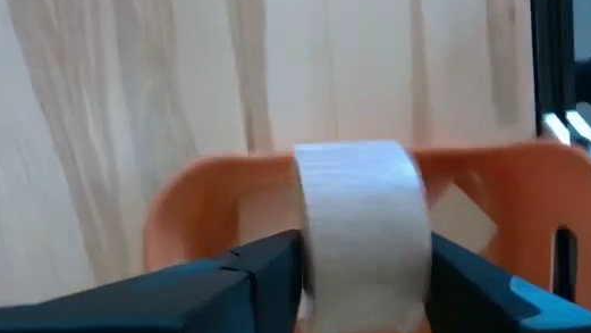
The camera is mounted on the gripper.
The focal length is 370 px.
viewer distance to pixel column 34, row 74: 16.6 centimetres
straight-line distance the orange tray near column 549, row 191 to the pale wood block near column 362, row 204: 9.7 centimetres
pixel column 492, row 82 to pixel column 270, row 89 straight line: 10.9 centimetres
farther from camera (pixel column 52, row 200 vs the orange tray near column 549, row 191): Pixel column 52, row 200
